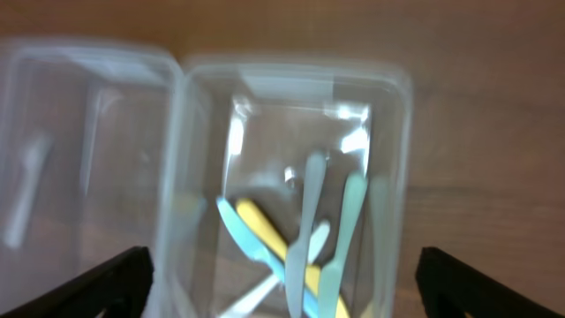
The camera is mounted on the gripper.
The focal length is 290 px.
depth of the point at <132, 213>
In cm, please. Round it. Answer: about 35 cm
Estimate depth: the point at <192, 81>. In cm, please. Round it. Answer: about 25 cm
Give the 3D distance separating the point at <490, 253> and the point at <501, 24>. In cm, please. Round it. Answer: about 23 cm
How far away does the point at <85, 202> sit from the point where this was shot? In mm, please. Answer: about 364 mm
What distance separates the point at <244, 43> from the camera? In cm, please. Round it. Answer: about 33 cm
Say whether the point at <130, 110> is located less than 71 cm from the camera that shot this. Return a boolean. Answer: true
